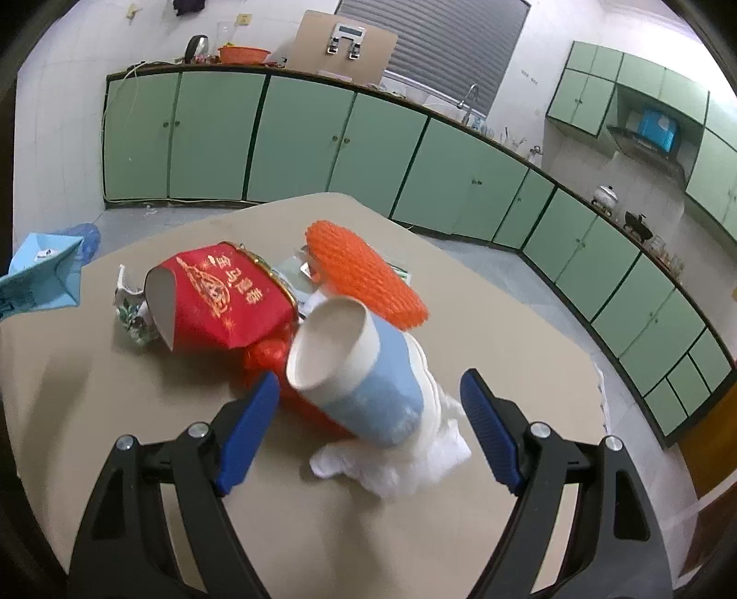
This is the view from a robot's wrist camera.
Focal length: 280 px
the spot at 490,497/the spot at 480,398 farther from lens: the spot at 490,497
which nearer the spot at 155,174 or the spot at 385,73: the spot at 155,174
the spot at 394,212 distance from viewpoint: 1.6 m
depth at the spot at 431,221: 1.8 m
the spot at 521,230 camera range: 2.1 m
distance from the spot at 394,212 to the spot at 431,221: 0.3 m
